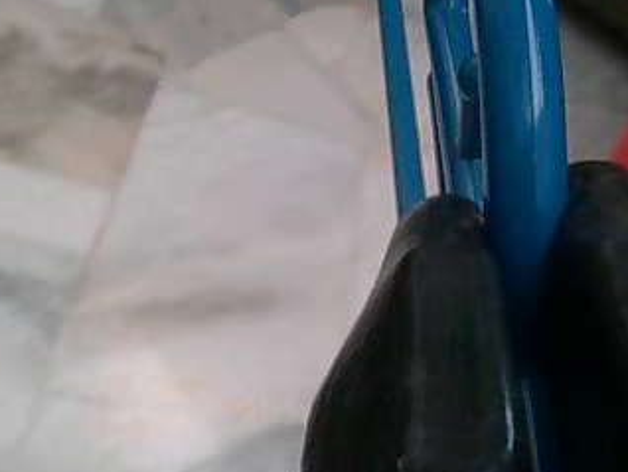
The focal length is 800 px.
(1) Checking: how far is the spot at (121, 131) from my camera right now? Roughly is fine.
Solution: 1.14 m, roughly.
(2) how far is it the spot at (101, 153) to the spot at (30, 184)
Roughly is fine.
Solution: approx 0.10 m
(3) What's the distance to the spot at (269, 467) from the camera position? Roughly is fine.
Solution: 0.83 m from the camera.
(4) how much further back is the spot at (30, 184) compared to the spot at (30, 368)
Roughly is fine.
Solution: Around 0.17 m, I think.
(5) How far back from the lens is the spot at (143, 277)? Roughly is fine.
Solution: It's roughly 0.98 m from the lens.
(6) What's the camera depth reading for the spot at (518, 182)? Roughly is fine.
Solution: Somewhere near 0.08 m.
